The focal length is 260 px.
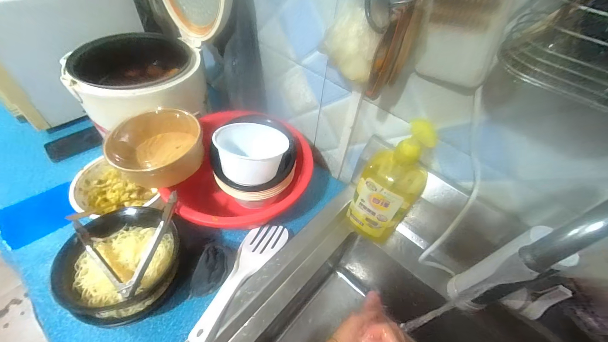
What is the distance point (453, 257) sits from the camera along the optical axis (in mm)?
496

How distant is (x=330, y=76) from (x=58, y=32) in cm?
65.3

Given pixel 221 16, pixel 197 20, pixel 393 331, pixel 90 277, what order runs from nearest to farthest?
pixel 393 331 < pixel 90 277 < pixel 221 16 < pixel 197 20

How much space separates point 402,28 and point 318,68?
23.6 cm

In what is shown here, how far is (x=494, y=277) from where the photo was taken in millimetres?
237

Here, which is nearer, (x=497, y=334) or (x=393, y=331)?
(x=393, y=331)

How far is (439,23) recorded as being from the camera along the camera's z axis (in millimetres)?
340

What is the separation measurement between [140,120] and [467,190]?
0.618m

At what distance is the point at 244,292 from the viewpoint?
0.440m

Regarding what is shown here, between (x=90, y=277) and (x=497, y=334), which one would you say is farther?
(x=497, y=334)

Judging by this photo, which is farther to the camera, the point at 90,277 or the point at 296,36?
the point at 296,36

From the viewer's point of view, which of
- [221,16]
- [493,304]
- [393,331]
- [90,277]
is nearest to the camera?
[393,331]

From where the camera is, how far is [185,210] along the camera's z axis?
45.4 centimetres

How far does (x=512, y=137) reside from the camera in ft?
1.190

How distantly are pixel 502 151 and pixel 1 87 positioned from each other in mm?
995

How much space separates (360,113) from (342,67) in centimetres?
11.8

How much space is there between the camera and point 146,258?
39.0 cm

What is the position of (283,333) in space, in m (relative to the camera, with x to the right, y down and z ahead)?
(-0.046, 0.367, 0.592)

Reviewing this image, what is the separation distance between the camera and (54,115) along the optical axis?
676 mm

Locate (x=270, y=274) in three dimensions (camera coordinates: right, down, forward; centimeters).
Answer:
(-6.0, 18.4, 46.4)

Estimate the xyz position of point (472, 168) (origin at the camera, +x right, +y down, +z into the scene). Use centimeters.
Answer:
(27.4, -0.3, 42.4)

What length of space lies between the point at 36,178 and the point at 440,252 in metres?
0.900

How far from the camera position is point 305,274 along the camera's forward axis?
1.547 feet
